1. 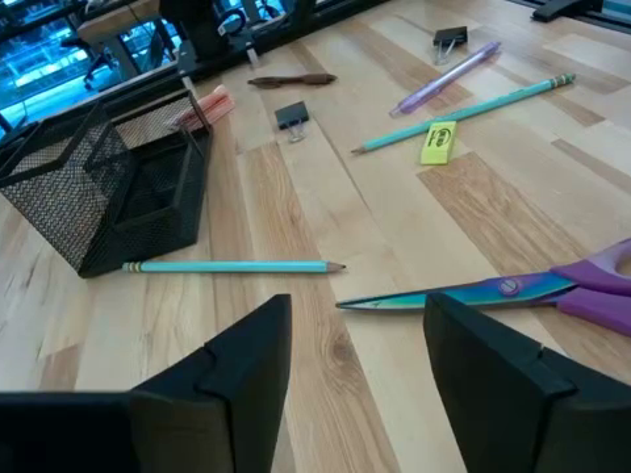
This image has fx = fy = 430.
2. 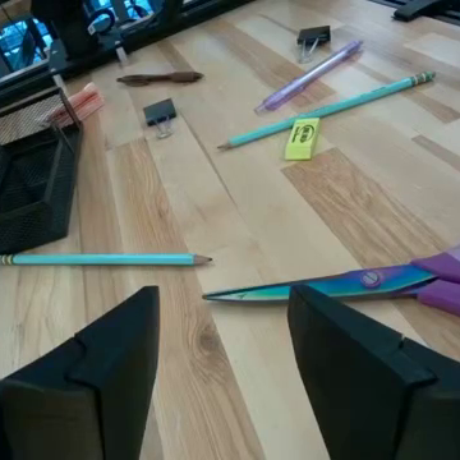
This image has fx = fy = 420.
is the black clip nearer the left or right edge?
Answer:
left
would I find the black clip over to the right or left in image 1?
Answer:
right
